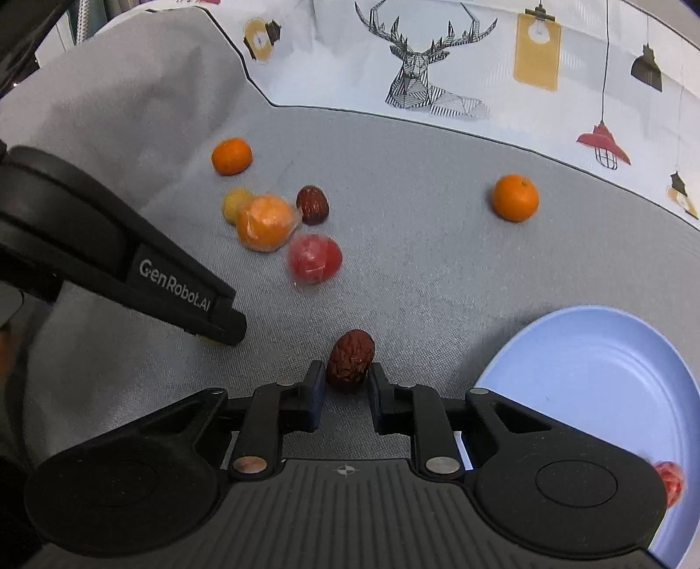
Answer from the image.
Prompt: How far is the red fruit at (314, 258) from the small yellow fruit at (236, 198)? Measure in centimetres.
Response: about 8.6 cm

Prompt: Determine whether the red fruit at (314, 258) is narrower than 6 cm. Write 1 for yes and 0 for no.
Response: 1

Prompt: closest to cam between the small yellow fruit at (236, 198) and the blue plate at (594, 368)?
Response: the blue plate

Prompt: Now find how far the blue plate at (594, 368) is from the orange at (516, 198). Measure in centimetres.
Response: about 13.6 cm

